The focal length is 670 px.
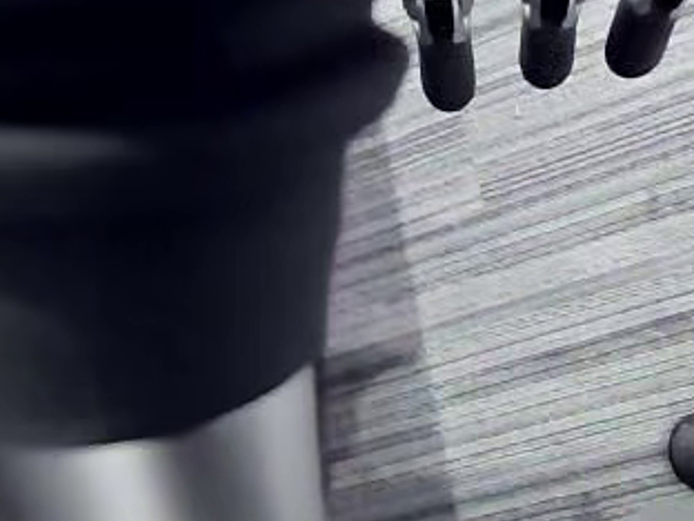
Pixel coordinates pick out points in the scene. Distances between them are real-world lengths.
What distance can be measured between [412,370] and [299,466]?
0.631m

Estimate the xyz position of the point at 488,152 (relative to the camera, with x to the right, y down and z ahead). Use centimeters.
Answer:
(15.5, -12.0, 72.9)

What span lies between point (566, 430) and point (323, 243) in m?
0.604

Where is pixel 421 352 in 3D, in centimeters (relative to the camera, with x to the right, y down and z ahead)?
(7.8, 9.7, 70.7)

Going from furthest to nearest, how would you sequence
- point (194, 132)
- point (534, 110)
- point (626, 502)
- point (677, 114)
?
point (534, 110), point (677, 114), point (626, 502), point (194, 132)

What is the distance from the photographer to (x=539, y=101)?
2.341 ft

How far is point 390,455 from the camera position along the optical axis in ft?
2.283

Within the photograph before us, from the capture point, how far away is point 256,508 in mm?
83

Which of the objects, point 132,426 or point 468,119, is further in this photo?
point 468,119

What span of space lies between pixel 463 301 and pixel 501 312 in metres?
0.043

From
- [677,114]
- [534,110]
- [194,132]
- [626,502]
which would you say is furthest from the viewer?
[534,110]

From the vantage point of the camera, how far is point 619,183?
0.649m

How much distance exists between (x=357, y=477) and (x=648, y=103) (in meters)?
0.489

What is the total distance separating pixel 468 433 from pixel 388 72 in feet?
2.081

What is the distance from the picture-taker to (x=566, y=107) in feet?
2.287

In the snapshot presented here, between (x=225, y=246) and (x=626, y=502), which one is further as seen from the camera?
(x=626, y=502)

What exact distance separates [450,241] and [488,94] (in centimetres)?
17.7

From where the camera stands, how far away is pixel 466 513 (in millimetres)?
647

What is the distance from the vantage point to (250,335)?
2.96 inches

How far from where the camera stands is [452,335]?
69.6 cm

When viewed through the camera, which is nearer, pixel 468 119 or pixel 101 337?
pixel 101 337

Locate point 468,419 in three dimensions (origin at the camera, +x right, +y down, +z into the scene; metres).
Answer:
(0.120, 0.158, 0.667)

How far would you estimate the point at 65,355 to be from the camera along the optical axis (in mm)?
73
